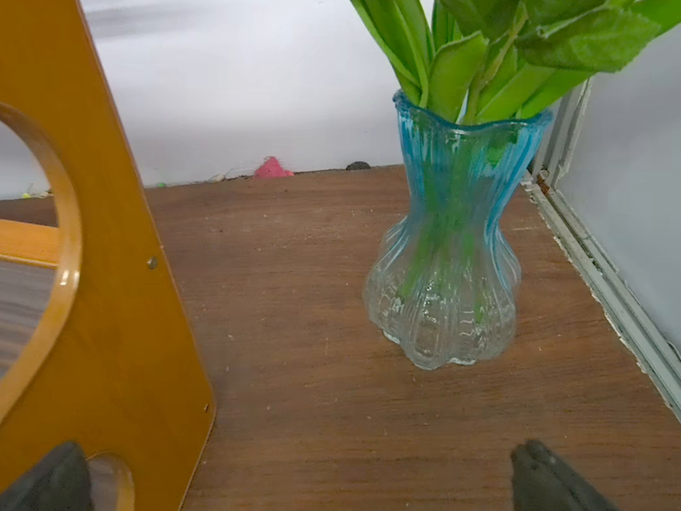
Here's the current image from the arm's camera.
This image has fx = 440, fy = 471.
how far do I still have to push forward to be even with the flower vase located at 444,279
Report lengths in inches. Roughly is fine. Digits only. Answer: 7
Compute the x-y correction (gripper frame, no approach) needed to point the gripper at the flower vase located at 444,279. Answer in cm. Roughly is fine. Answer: 10 right, 8 down
